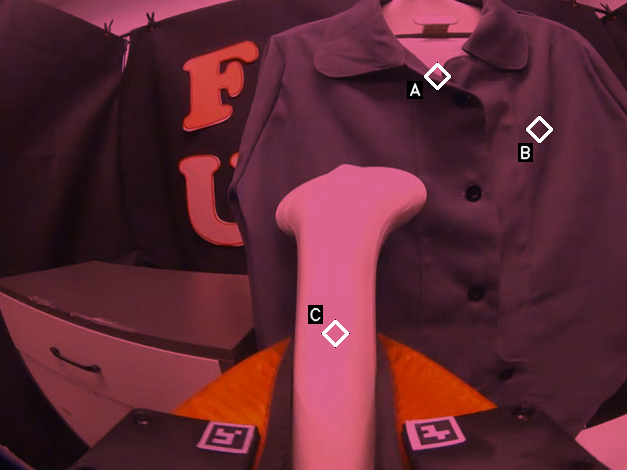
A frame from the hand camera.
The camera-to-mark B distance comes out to 24.0 cm.
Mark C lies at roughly 11.7 cm from the camera.
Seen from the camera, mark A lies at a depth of 25.3 cm.
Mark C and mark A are 27.1 cm apart.
